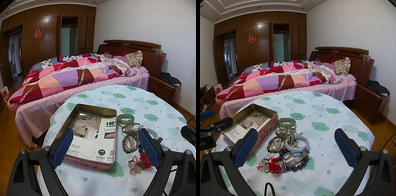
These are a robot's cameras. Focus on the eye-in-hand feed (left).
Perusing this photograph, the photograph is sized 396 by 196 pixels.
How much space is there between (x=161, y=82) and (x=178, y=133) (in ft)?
4.189

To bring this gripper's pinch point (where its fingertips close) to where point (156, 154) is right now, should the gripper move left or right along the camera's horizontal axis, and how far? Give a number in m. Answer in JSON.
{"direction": "right", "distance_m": 0.039}

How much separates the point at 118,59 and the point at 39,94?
127.4 centimetres

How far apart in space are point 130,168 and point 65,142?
195mm

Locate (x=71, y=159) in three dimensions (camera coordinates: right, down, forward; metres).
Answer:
(-0.062, 0.138, 0.171)

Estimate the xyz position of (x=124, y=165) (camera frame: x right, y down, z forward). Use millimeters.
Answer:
(64, 171, 186)

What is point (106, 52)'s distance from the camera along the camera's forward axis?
7.381 ft

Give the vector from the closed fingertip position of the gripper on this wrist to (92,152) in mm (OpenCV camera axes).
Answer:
(-27, 102, 89)

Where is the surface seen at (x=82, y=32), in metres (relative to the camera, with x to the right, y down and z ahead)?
(-0.592, -2.335, 2.683)

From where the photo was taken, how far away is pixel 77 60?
1.182 meters

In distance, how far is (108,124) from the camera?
1.018 ft

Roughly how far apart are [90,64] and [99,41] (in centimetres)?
230.1

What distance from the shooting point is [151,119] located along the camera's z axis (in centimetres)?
33.1

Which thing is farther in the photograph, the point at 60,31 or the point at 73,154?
the point at 60,31

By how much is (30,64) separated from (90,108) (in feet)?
10.418

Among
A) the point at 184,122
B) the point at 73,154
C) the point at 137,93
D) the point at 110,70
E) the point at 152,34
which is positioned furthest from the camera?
the point at 152,34

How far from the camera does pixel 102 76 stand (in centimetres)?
105.9

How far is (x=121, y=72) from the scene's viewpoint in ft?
4.009

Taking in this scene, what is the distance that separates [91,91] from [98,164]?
0.393 meters

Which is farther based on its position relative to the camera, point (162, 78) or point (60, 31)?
point (60, 31)

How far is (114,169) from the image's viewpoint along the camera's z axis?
0.572 feet

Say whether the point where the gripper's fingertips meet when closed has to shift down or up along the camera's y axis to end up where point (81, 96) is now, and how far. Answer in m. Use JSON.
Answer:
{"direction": "up", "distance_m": 0.049}

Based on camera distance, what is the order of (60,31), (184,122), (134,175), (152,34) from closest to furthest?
(134,175), (184,122), (152,34), (60,31)

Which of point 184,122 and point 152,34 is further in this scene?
point 152,34

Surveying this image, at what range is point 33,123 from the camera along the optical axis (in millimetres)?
673

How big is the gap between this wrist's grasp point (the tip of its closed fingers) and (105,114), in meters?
0.211

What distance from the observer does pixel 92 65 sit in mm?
1173
